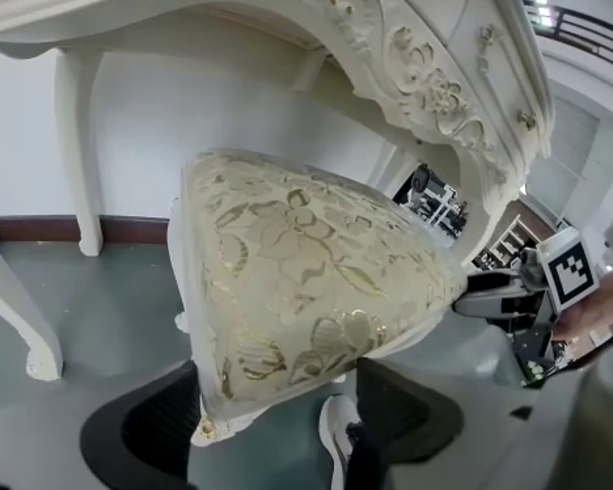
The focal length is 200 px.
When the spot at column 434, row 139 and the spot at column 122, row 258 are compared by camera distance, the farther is the spot at column 122, row 258.
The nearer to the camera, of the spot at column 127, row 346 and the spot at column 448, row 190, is the spot at column 127, row 346.
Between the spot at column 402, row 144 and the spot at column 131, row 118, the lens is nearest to the spot at column 131, row 118.
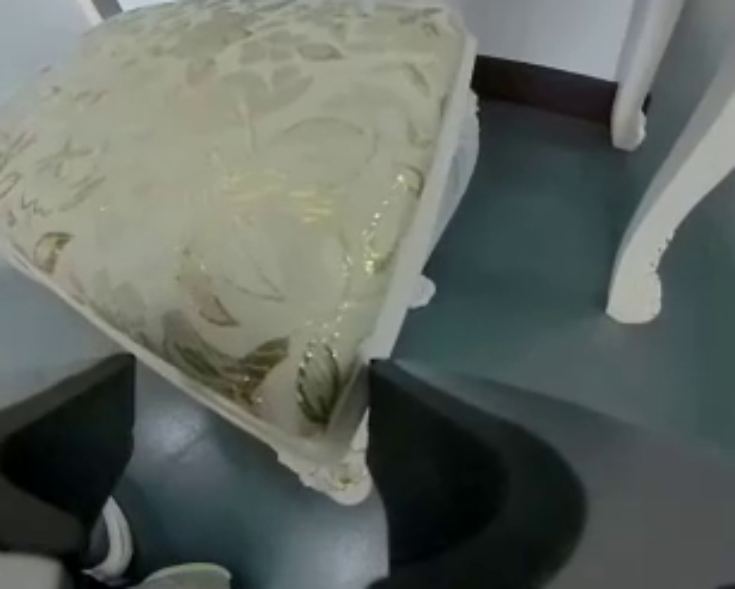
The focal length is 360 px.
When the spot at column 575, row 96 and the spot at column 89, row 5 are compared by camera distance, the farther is the spot at column 575, row 96.
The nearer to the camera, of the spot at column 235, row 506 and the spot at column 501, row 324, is the spot at column 235, row 506.
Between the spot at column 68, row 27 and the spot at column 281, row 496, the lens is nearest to the spot at column 281, row 496.
